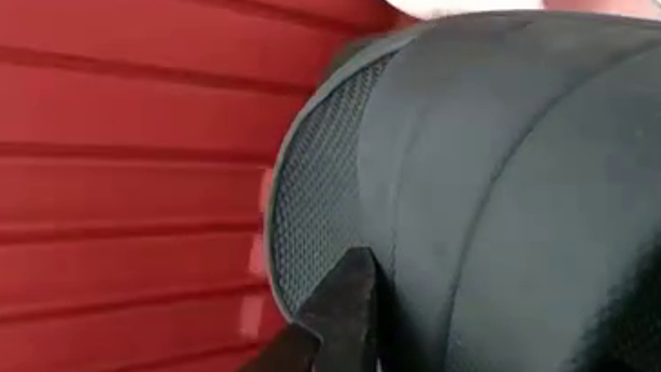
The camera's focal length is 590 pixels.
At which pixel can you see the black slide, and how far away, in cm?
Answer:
x=583, y=234, 6.3 centimeters
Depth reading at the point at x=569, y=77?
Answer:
The image puts the point at x=569, y=77 at a depth of 7.9 centimeters.
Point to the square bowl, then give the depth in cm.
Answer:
I can't see the square bowl here.
